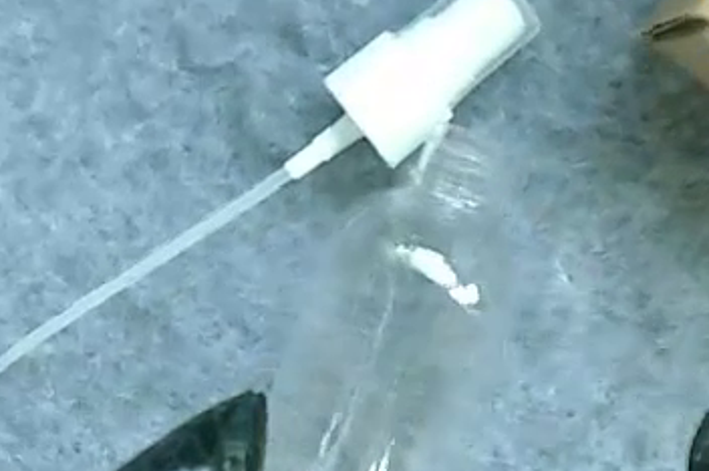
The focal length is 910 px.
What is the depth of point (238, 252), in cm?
20.5
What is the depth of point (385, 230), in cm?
20.0
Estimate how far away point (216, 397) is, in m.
0.212
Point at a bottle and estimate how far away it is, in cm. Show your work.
Location: (385, 377)
Edges: (281, 367), (471, 440)
Span in the image = sqrt((471 - 281)**2 + (440 - 367)**2) = 204 px
Actual span ~ 4.6 cm
Distance = focal length * actual span / span in the image = 910 * 4.6 / 204 = 20.5 cm
